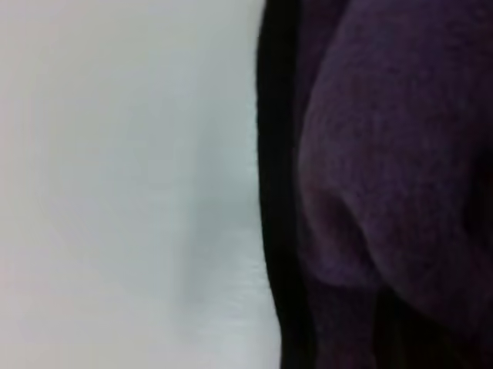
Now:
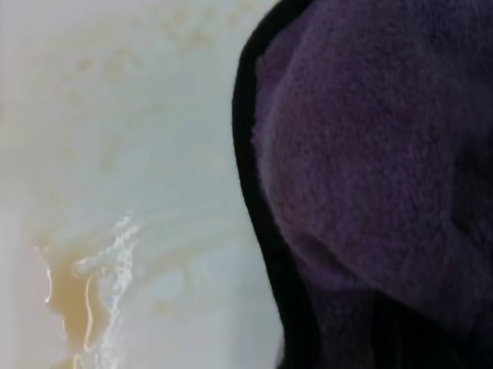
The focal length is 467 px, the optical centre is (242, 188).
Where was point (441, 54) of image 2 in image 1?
out of view
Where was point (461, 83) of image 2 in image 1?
out of view
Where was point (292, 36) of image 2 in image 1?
out of view
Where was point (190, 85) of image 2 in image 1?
out of view
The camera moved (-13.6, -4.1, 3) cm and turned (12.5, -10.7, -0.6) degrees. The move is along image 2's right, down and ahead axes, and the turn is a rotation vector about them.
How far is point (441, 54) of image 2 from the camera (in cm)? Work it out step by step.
In image 1: out of view, so can't triangulate
Depth ~ 11.5 cm
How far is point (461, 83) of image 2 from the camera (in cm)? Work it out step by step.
In image 1: out of view, so can't triangulate
Depth ~ 11.4 cm
